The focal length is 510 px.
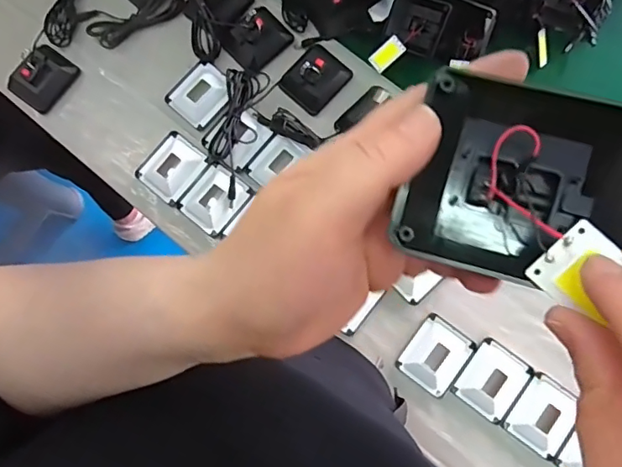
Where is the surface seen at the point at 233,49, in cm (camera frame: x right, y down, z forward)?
(-10.2, -24.4, 67.6)

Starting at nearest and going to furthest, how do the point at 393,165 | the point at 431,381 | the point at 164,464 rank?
the point at 393,165, the point at 164,464, the point at 431,381

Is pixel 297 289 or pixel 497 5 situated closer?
pixel 297 289

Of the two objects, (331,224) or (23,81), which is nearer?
(331,224)

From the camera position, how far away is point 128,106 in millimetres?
677

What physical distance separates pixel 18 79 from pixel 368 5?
1.549 feet

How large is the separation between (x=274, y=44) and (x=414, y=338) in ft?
1.37

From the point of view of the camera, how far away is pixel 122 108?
678mm

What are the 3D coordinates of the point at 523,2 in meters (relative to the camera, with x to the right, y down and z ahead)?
(0.276, -0.301, 0.665)

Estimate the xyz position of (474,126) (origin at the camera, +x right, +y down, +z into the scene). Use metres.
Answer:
(0.061, -0.040, 0.189)

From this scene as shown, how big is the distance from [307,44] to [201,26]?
140 millimetres

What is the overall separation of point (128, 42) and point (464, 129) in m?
0.64

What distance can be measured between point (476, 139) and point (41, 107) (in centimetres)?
65.9

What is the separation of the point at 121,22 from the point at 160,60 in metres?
0.08

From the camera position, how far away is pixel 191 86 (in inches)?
26.66

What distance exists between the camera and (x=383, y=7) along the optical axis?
2.290ft

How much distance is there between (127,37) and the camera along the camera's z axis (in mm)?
699

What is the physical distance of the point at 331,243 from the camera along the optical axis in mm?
159

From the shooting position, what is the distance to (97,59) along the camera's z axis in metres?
0.69

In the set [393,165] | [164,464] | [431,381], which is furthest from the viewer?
[431,381]

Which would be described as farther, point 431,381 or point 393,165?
point 431,381

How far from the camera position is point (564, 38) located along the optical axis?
682 mm

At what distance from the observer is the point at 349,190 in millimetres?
156
